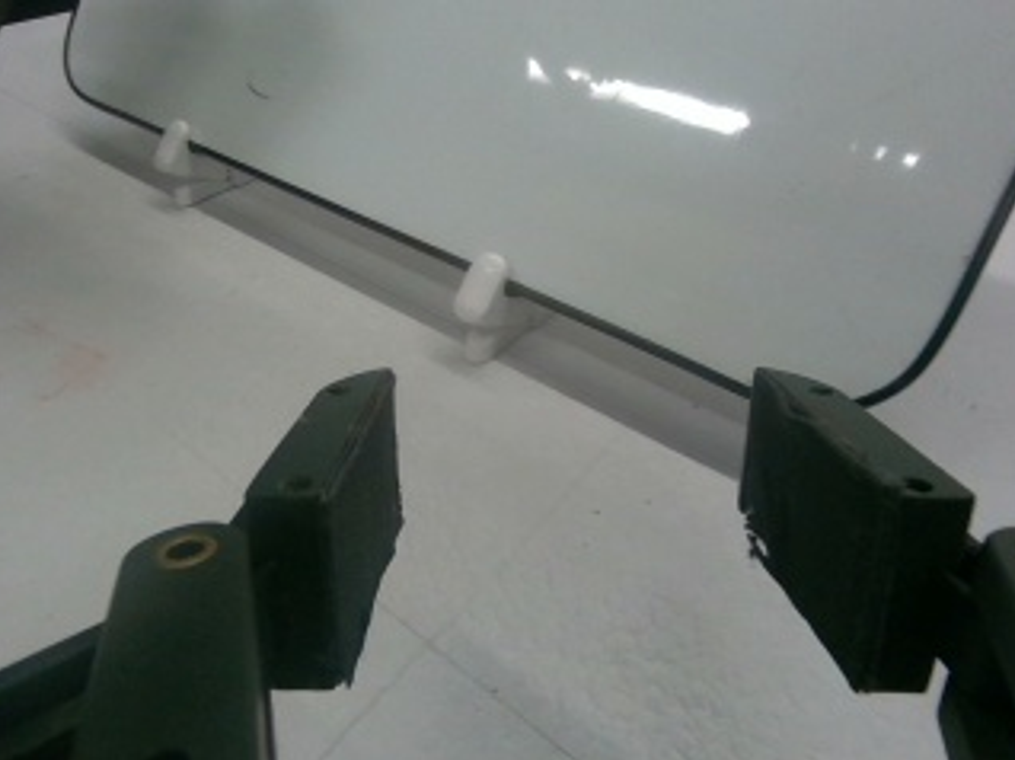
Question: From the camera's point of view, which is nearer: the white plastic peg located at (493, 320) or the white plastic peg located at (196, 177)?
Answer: The white plastic peg located at (493, 320), by the look of it.

